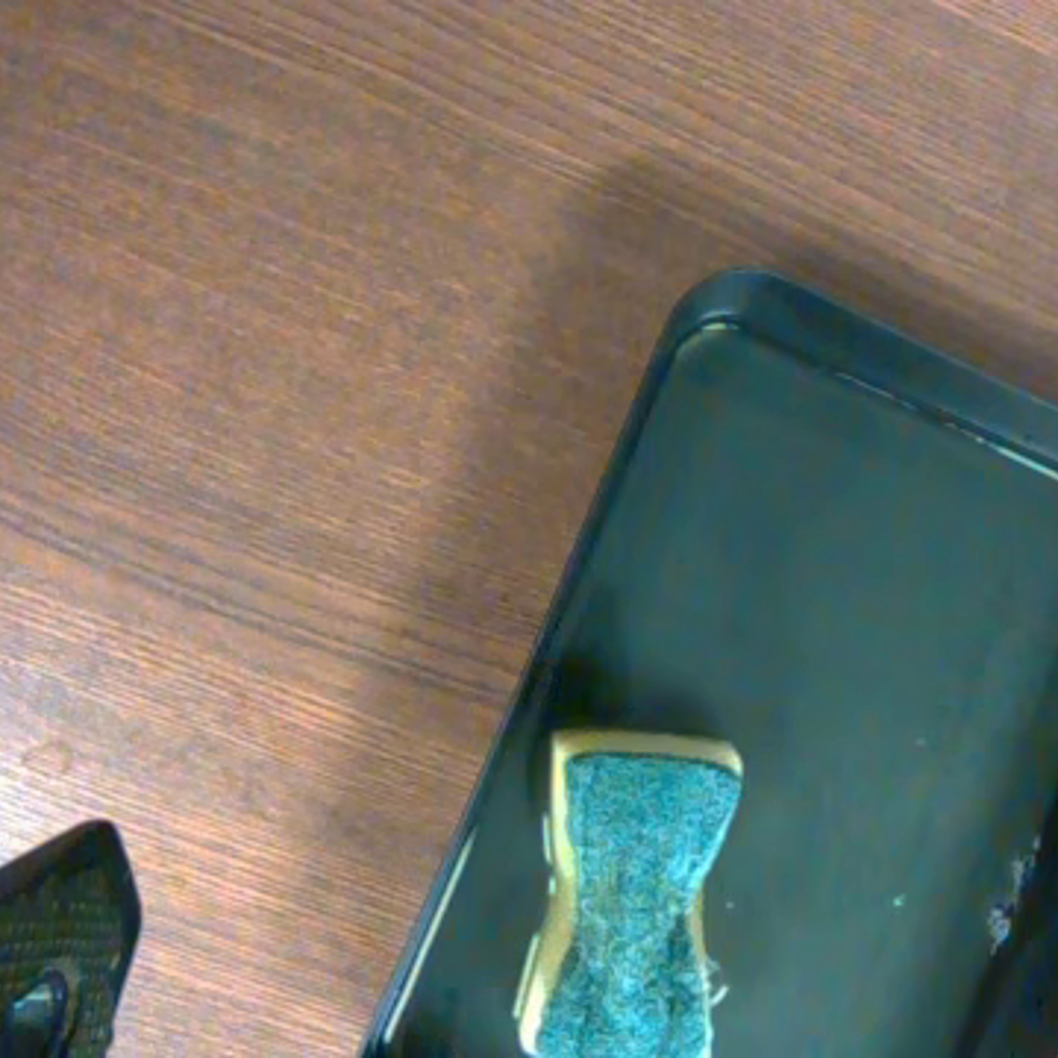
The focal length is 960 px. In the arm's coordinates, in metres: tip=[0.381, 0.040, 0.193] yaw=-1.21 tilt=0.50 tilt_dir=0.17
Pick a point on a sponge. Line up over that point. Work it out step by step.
Sponge: at (639, 897)
Spot straight below the gripper: (539, 664)
Offset right in the picture ≈ 0.028 m
Offset up in the picture ≈ -0.063 m
Picture right, in the arm's axes = (cos(yaw), sin(yaw)) = (cos(-1.21), sin(-1.21)) = (0.353, -0.936)
Picture up, in the arm's axes = (-sin(yaw), cos(yaw)) = (0.936, 0.353)
Move = offset right × picture right + offset up × picture up = 0.028 × (0.353, -0.936) + (-0.063) × (0.936, 0.353) = (-0.049, -0.048) m
Goal = tip + move = (0.381, 0.040) + (-0.049, -0.048) = (0.332, -0.008) m
Length of the move = √((-0.049)² + (-0.048)²) = 0.069 m
Lined up to begin with (within 0.02 m)? 0.069 ≥ 0.02, so no
